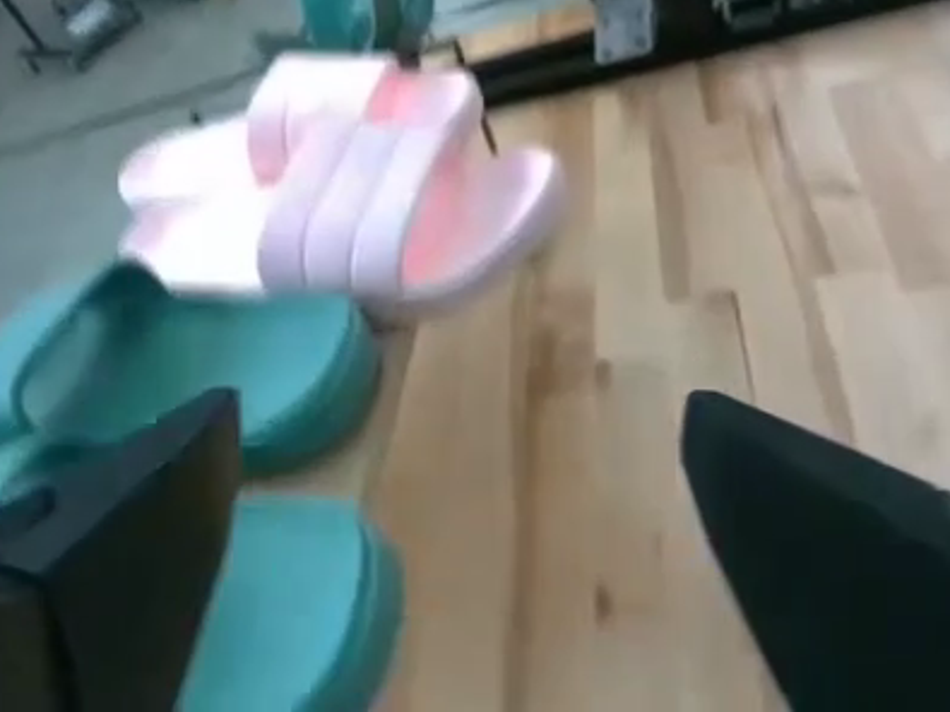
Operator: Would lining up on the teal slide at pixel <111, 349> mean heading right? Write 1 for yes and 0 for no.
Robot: 0
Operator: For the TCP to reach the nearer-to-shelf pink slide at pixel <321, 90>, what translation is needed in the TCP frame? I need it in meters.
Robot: left by 0.05, up by 0.01, forward by 0.35
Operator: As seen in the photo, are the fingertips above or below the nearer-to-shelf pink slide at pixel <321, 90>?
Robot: below
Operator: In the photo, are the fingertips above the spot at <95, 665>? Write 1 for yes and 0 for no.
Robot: 1
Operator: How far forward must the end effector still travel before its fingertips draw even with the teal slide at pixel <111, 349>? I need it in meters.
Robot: 0.23
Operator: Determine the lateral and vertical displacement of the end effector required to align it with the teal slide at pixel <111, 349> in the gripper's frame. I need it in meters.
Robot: left by 0.14, down by 0.10
